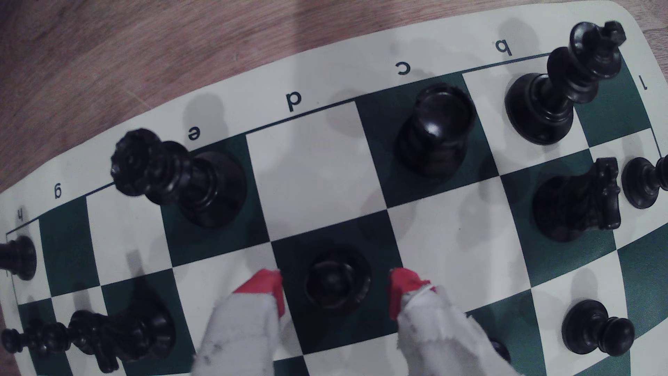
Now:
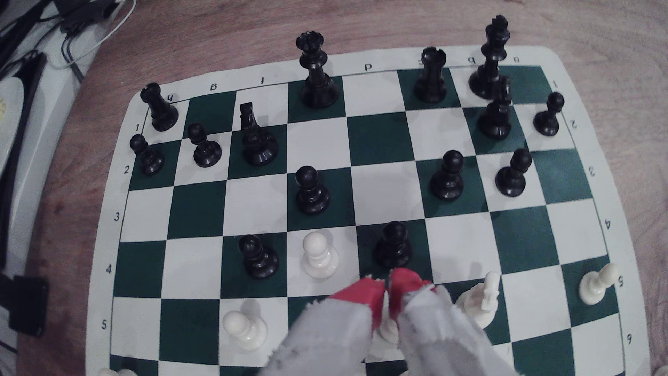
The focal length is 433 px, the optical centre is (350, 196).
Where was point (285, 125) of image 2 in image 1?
[170, 272]
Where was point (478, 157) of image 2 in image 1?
[534, 292]
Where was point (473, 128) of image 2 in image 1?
[524, 225]
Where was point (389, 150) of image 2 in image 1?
[367, 312]
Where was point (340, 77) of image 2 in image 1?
[242, 139]
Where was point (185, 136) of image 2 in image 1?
[52, 291]
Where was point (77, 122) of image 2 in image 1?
out of view
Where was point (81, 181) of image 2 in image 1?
out of view
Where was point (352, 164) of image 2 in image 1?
[303, 350]
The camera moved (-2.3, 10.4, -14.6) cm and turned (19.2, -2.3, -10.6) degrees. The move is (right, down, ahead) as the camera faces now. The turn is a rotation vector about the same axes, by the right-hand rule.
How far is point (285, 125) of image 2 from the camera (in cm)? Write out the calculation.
Match in image 1: (170, 272)
Lens distortion: too large to triangulate
Depth by eye ≈ 26.9 cm
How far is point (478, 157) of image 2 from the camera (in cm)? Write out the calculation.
Match in image 1: (534, 292)
Lens distortion: too large to triangulate
Depth by eye ≈ 24.9 cm
